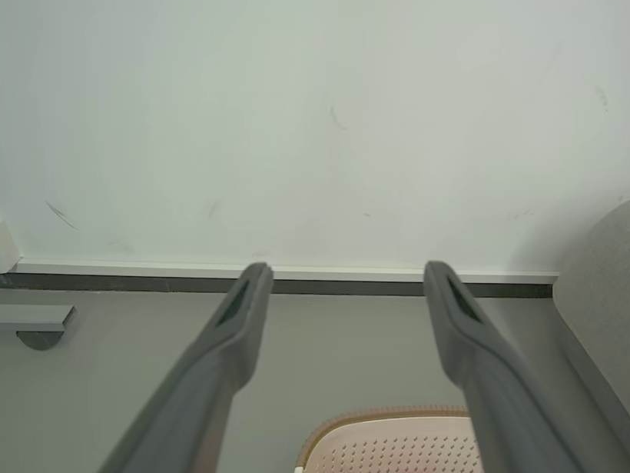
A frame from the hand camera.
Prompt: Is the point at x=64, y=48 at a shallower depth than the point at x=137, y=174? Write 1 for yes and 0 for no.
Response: 1

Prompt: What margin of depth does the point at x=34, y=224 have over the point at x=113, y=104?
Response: 0.122 meters

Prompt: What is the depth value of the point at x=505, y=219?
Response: 0.703 meters

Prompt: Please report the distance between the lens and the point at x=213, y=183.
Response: 0.664 meters

